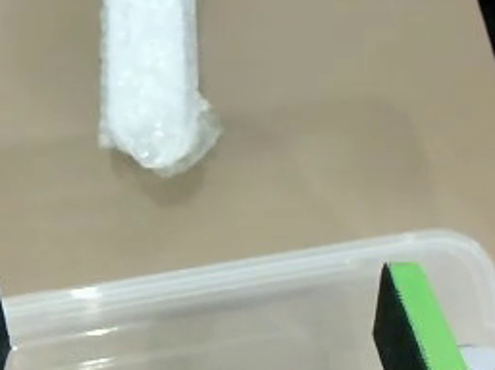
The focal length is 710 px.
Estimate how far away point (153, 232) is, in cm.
47.2
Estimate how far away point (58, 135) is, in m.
0.488
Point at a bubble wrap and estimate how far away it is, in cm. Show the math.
Location: (160, 120)
Endpoints: (103, 39), (197, 39)
Size in the image = 197 - 103 = 94 px
Actual size ≈ 5.8 cm
Depth = focal length · actual size / size in the image = 710 · 5.8 / 94 = 43.8 cm
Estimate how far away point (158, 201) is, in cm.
47.8
